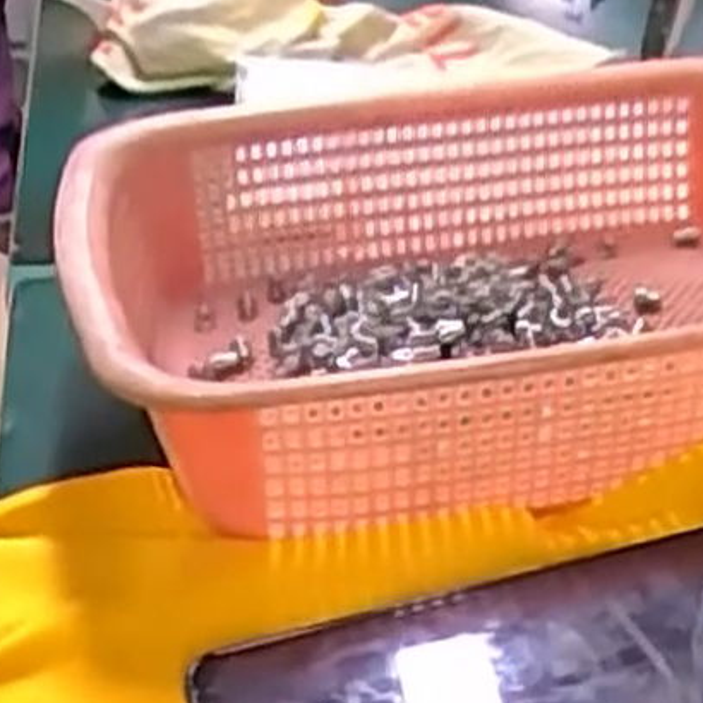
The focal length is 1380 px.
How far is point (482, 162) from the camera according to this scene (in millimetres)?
564

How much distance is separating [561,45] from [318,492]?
0.50 m

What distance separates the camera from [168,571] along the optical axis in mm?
396

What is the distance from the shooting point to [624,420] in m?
0.40

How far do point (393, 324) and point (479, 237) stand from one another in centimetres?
9.8

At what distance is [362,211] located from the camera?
559mm

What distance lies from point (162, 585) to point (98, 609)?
0.02 m

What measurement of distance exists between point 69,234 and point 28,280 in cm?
15.1

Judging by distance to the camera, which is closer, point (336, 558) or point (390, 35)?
point (336, 558)

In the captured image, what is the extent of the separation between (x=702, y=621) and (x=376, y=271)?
0.24 meters

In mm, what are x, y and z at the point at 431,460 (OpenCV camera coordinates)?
(23, 31, 393)

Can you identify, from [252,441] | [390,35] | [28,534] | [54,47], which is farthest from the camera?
[54,47]

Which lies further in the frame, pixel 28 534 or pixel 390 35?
pixel 390 35

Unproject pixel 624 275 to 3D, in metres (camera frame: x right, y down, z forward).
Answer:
(0.109, -0.031, 0.547)

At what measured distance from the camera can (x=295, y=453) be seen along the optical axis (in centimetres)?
38.5

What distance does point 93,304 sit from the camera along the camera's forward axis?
15.42 inches

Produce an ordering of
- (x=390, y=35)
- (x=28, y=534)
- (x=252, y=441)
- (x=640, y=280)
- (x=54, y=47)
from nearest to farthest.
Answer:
(x=252, y=441) < (x=28, y=534) < (x=640, y=280) < (x=390, y=35) < (x=54, y=47)

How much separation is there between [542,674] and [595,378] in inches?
3.37

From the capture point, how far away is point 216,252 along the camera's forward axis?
54.9cm

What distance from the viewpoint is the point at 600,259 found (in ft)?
1.84

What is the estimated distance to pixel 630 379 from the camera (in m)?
0.38

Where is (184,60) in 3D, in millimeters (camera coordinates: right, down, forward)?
(-90, -158, 779)
